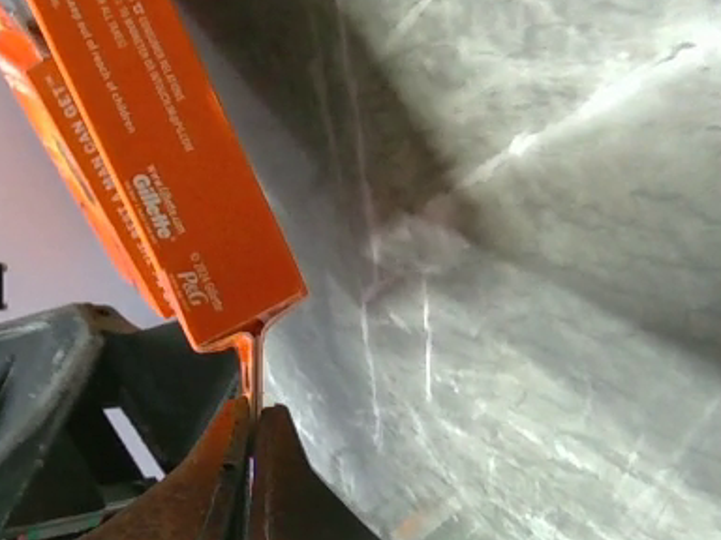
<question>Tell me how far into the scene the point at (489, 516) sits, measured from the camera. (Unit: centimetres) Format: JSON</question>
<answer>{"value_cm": 24.0}</answer>
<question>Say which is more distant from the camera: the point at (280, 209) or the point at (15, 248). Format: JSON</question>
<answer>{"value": "point at (15, 248)"}</answer>
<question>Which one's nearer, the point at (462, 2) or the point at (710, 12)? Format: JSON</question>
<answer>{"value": "point at (710, 12)"}</answer>
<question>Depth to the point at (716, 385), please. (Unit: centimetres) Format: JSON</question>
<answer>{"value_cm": 12.0}</answer>
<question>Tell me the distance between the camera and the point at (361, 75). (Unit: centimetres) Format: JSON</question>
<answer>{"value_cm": 15.5}</answer>
